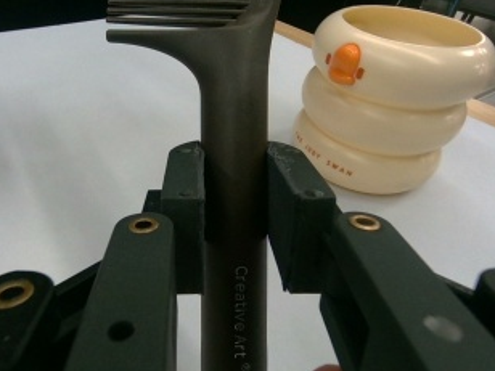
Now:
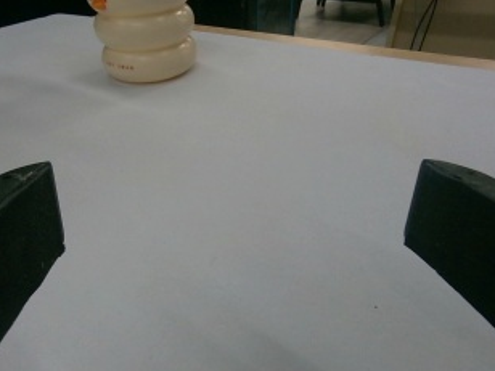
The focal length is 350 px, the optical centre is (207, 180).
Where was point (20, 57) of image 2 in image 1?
[166, 70]
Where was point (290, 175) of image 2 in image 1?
out of view
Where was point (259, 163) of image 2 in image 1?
out of view
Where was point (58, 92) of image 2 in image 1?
hidden
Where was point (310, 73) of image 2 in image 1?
out of view
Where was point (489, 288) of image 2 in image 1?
on the gripper
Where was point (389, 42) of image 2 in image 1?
out of view
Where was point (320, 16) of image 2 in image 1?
hidden
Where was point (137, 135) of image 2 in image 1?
hidden
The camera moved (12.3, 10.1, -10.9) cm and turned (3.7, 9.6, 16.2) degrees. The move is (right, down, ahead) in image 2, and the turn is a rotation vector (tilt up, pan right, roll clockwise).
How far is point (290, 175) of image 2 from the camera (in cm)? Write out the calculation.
Same point in image 1: out of view, so can't triangulate
Depth by eye ≈ 22.2 cm
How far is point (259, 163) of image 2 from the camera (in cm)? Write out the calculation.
Same point in image 1: out of view, so can't triangulate
Depth by eye ≈ 23.6 cm
